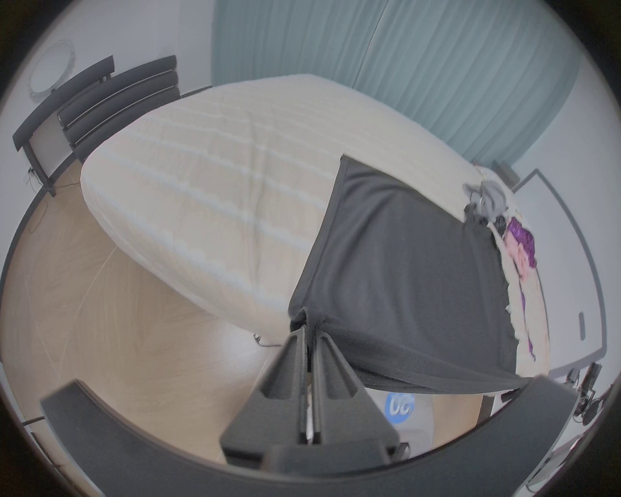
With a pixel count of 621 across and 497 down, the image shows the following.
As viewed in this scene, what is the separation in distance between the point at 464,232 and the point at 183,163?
2.017 ft

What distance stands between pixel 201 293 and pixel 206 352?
16.44 inches

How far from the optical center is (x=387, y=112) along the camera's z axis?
0.744 metres

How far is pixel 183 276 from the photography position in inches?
7.50

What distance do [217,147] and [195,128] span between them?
11.2 centimetres

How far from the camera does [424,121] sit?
1071mm

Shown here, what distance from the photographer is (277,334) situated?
194 mm

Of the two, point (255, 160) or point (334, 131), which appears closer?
point (255, 160)

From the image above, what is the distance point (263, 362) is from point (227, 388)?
15.4 centimetres

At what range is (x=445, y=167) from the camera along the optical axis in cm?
56.1

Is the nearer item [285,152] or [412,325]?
[412,325]

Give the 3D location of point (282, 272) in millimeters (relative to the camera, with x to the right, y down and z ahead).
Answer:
(-32, 28, 191)

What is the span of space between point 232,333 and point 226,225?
1.513ft

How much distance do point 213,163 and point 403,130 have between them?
82.4cm

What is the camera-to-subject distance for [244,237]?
0.197 m

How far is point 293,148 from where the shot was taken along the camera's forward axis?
1.006 feet

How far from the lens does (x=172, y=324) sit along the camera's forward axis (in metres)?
0.451

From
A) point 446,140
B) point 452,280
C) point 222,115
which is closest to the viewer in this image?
point 452,280

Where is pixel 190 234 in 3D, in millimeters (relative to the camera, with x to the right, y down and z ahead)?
(-149, -18, 182)

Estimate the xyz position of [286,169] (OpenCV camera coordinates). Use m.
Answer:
(-0.041, -0.136, 0.271)

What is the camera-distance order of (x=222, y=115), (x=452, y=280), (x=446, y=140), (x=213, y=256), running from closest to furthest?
(x=213, y=256), (x=452, y=280), (x=222, y=115), (x=446, y=140)

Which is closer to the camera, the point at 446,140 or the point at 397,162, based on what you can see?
the point at 397,162

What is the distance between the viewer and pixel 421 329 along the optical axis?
0.599 ft
